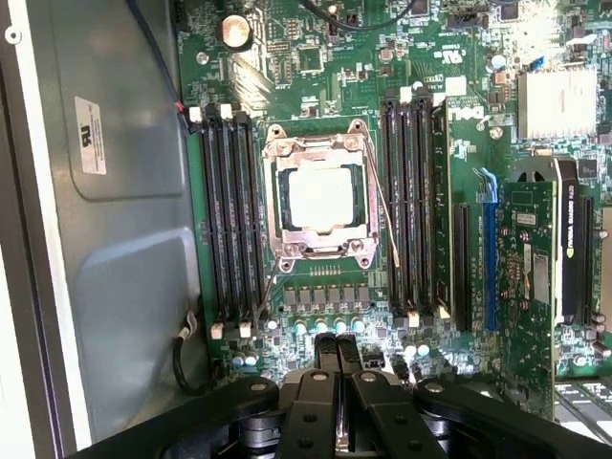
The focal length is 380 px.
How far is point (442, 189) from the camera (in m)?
0.242
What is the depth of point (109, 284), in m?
0.166
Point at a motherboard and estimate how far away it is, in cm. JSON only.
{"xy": [400, 179], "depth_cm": 26.0}
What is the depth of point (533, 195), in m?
0.205
